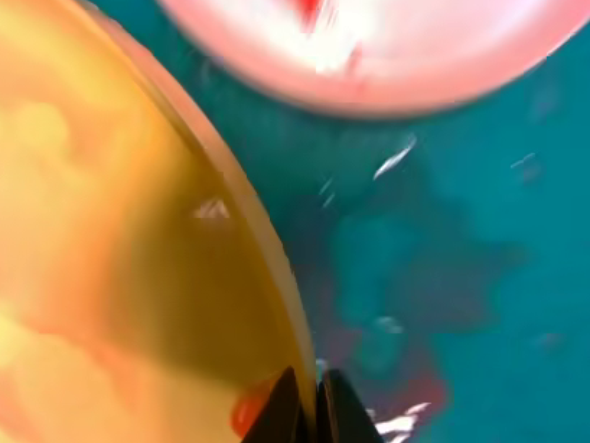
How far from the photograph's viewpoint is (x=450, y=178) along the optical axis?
177 mm

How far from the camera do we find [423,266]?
0.181 m

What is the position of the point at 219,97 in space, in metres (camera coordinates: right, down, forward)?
(-0.028, -0.047, 0.179)

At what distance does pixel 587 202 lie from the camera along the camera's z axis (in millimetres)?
174

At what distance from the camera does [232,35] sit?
175 millimetres

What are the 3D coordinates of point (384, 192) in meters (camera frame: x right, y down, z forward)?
(0.035, -0.011, 0.179)

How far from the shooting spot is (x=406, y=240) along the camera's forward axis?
0.591 feet

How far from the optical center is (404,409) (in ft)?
0.614

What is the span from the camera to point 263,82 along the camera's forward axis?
0.177m

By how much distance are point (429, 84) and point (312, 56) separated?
0.045m

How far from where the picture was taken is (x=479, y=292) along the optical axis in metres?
0.180

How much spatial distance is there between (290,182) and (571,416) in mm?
147

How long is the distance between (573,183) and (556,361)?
0.231 ft

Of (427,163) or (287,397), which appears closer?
(287,397)

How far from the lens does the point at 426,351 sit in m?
0.184

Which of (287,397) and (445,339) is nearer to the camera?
(287,397)

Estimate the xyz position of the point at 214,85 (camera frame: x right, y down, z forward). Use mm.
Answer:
(-30, -51, 179)

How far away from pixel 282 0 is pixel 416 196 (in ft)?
0.291

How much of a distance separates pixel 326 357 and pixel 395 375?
0.094ft

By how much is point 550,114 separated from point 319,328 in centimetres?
12.0

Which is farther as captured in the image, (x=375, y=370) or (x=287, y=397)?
(x=375, y=370)
